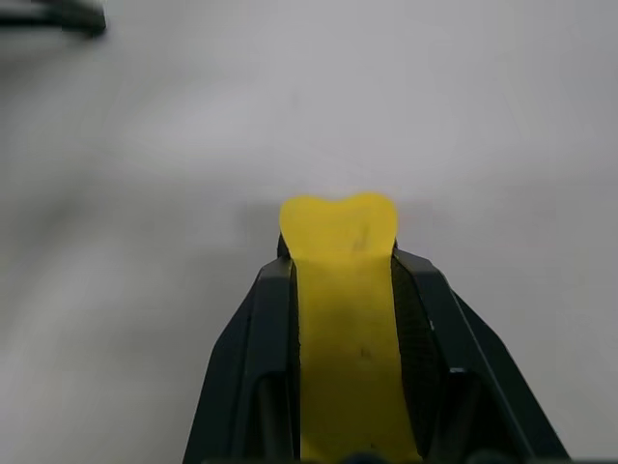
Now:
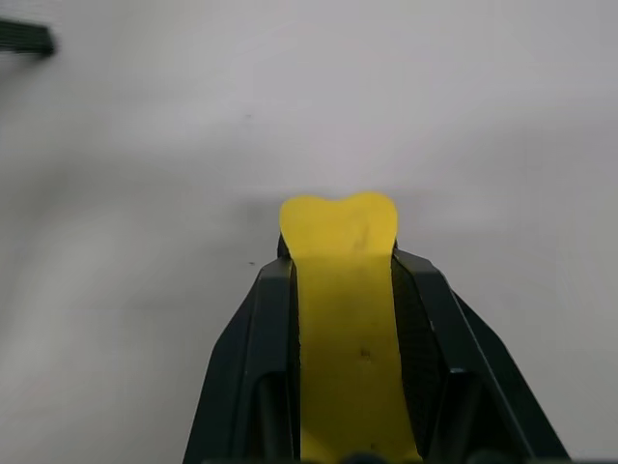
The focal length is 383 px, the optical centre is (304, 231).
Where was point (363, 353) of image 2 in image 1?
moved
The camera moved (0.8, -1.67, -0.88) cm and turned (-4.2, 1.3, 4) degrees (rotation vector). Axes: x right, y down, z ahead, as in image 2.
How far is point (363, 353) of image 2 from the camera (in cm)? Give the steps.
In image 1: it moved, so can't triangulate
Estimated depth ≈ 8.2 cm
